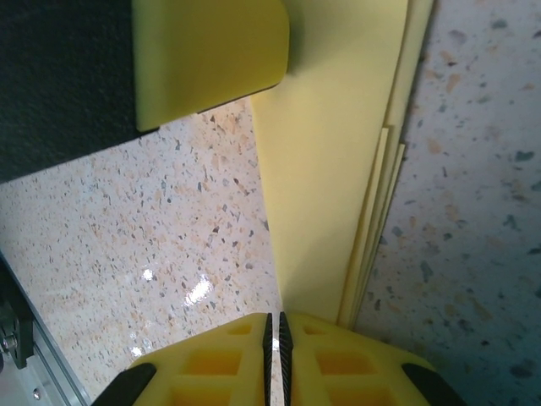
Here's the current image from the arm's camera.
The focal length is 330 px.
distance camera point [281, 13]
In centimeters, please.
Around 6.6 centimeters.

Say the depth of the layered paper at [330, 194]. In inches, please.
Maybe 3.1 inches.

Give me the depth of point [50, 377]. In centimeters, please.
It's roughly 27.0 centimeters from the lens.

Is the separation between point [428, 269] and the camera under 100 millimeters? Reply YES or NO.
YES.

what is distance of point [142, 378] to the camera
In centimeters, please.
The camera is 5.8 centimeters from point [142, 378].

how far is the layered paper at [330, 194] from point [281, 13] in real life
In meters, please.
Approximately 0.040 meters.

